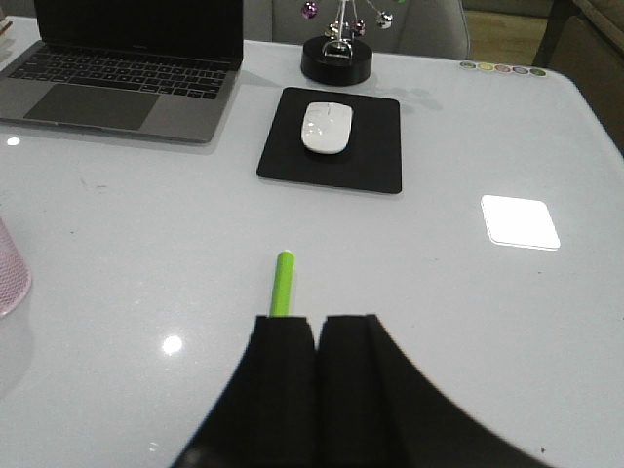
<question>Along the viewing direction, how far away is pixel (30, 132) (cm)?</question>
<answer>Around 56.2 centimetres.</answer>
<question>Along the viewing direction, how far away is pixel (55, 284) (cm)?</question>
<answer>Somewhere near 41.1 centimetres.</answer>
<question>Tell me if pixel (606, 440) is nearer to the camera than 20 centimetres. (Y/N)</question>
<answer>N</answer>
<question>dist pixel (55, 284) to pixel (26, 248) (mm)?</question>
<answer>About 55 millimetres apart.</answer>
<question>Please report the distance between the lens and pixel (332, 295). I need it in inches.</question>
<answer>The depth is 16.6 inches.</answer>
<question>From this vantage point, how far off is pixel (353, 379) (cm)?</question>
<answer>Around 9.3 centimetres.</answer>
